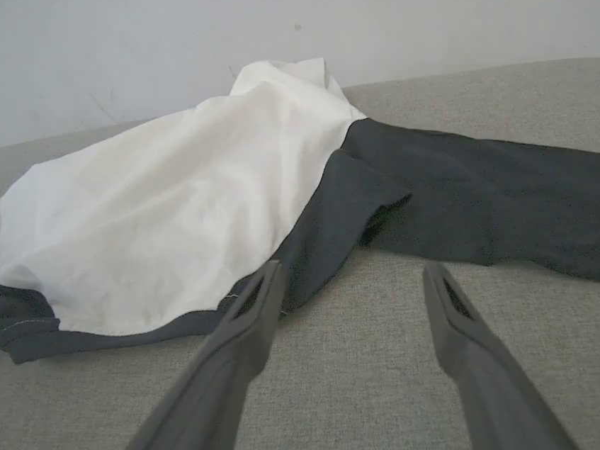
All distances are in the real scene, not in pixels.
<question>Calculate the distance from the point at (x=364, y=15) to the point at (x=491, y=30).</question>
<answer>Best guess: 19.1 cm.</answer>
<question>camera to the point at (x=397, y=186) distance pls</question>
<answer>It's roughly 22.7 cm from the lens.</answer>
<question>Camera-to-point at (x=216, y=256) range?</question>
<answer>24.0 cm, roughly.</answer>
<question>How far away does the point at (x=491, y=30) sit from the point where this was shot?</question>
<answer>Looks like 47.6 cm.</answer>
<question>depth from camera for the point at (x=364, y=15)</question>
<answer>Looks like 50.2 cm.</answer>
